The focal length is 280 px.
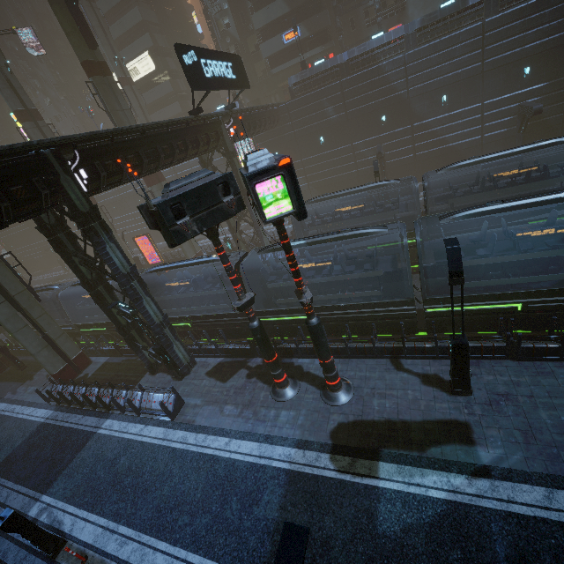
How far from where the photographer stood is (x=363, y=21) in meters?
34.6

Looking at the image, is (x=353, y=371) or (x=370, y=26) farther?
(x=370, y=26)

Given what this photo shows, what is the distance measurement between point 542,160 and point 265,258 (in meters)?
26.4

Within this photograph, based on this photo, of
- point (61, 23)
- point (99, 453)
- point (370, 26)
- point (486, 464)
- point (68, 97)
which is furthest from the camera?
point (68, 97)

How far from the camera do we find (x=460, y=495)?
7.74 meters

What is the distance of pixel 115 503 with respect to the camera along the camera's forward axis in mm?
10766

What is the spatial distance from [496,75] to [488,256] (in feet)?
80.9

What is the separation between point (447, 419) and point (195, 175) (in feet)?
37.2

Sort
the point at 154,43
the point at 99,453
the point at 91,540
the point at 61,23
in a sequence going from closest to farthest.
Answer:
1. the point at 91,540
2. the point at 99,453
3. the point at 61,23
4. the point at 154,43

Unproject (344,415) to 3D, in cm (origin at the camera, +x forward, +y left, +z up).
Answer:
(1081, -238, -512)

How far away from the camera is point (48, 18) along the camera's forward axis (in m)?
55.0

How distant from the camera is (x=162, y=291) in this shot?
18266 millimetres

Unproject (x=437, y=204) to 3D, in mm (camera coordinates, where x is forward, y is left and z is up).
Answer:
(16453, -9075, 4550)

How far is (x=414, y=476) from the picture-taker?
8.45 metres

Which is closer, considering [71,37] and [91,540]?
[91,540]

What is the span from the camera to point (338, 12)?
109 ft

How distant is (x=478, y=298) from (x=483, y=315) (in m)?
0.88

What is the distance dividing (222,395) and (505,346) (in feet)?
39.4

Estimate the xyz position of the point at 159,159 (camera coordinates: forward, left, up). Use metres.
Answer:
(15.31, 6.68, 6.63)

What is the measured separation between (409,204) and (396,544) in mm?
25814

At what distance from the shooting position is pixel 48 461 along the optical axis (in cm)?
1374

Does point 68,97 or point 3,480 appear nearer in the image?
point 3,480

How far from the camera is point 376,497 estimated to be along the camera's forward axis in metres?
8.31
